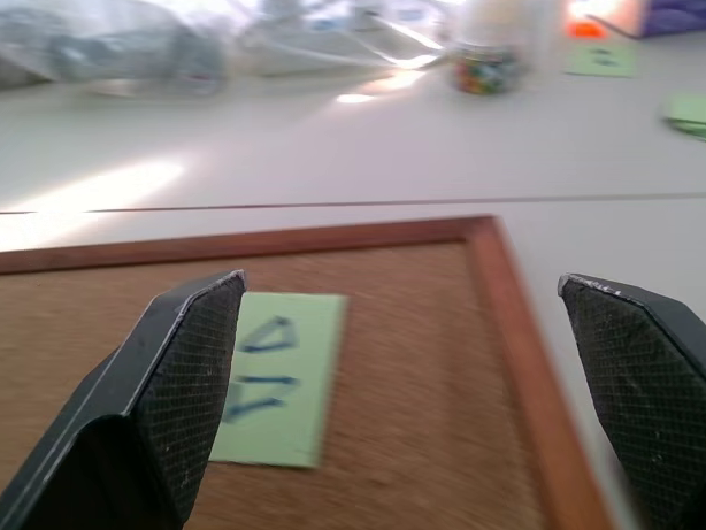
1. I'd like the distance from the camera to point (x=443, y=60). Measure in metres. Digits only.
0.434
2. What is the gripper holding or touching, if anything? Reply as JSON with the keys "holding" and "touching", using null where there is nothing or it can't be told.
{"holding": null, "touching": null}
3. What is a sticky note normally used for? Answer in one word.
Writing
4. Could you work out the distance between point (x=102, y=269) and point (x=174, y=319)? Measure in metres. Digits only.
0.202
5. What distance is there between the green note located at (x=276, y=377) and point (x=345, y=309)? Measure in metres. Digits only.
0.043
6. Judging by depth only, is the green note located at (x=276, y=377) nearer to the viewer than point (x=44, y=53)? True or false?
true
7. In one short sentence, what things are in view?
A wood-framed brown board with a green note on it, more green paper notes, a clear container with colourful bits inside, clear plastic bags or wrapping, something purple and two black gripper fingers are on or above a white table.
